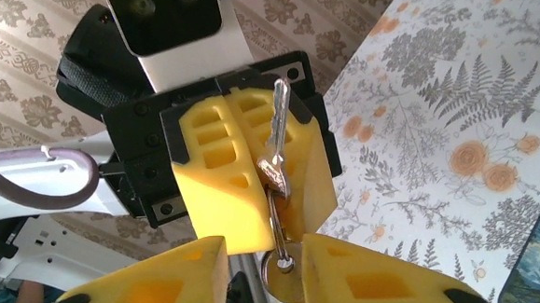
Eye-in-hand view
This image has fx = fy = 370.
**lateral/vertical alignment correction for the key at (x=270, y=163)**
0.2 centimetres right and 1.5 centimetres up

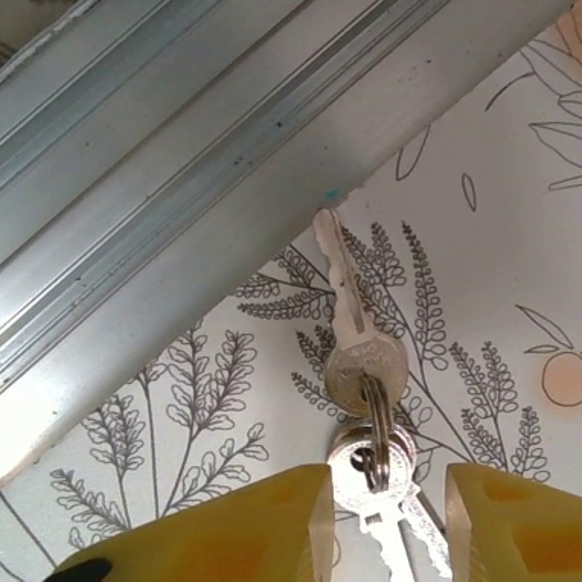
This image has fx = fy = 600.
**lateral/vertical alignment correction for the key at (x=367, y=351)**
0.5 centimetres left and 0.8 centimetres up

